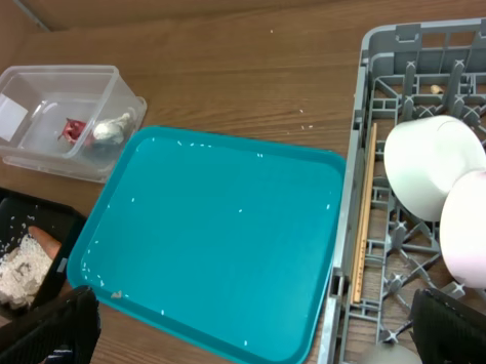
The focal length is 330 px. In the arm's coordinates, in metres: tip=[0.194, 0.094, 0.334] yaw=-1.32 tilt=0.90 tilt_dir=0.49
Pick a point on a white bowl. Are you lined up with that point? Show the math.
White bowl: pixel (435, 153)
Going straight down, the gripper lands at: (332, 327)
Gap right in the image ≈ 0.116 m
Gap up in the image ≈ 0.156 m
Image right, in the arm's axes = (cos(yaw), sin(yaw)) = (cos(-1.32), sin(-1.32)) = (0.248, -0.969)
Image up, in the arm's axes = (-sin(yaw), cos(yaw)) = (0.969, 0.248)
Move = gap right × image right + gap up × image up = 0.116 × (0.248, -0.969) + 0.156 × (0.969, 0.248) = (0.180, -0.074) m
New position = tip + move = (0.194, 0.094) + (0.180, -0.074) = (0.374, 0.020) m
Length of the move = √(0.180² + (-0.074)²) = 0.195 m
Lined up (within 0.02 m)? 0.195 ≥ 0.02, so no
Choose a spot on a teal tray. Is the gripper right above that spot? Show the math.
Teal tray: pixel (207, 239)
Going straight down, the gripper lands at: (332, 327)
Gap right in the image ≈ -0.179 m
Gap up in the image ≈ 0.123 m
Image right, in the arm's axes = (cos(yaw), sin(yaw)) = (cos(-1.32), sin(-1.32)) = (0.248, -0.969)
Image up, in the arm's axes = (-sin(yaw), cos(yaw)) = (0.969, 0.248)
Move = gap right × image right + gap up × image up = -0.179 × (0.248, -0.969) + 0.123 × (0.969, 0.248) = (0.075, 0.204) m
New position = tip + move = (0.194, 0.094) + (0.075, 0.204) = (0.269, 0.298) m
Length of the move = √(0.075² + 0.204²) = 0.217 m
Lined up (within 0.02 m)? 0.217 ≥ 0.02, so no
